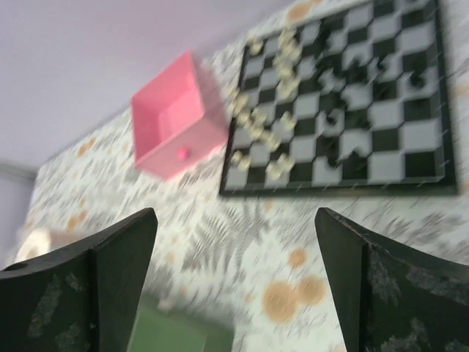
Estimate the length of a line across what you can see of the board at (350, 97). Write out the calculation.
True size ≈ 25.4 cm
Edges: (248, 99), (447, 97)
Apparent size = √((447 - 248)² + (99 - 97)²) = 199 px
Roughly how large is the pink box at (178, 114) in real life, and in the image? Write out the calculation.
True size ≈ 17.0 cm
Edges: (135, 144), (217, 89)
Apparent size = √((217 - 135)² + (144 - 89)²) = 99 px
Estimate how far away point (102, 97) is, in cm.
65.2
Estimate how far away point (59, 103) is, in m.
0.654
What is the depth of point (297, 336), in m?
0.312
